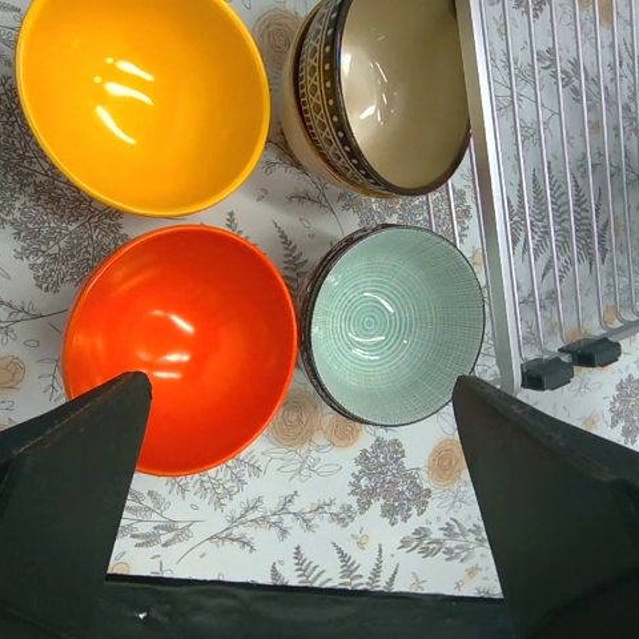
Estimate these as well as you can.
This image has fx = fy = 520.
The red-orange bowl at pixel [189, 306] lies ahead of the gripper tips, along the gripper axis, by 90 millimetres.
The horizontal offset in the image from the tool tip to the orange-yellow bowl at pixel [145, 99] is 80 millimetres left.
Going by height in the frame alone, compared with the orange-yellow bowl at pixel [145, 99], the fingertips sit lower.
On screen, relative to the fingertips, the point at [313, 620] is lower.
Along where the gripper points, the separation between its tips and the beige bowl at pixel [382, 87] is 219 millimetres.
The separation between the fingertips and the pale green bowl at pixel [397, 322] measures 179 millimetres.
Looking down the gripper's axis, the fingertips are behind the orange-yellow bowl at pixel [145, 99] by 171 millimetres.
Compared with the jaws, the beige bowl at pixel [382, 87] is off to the right.
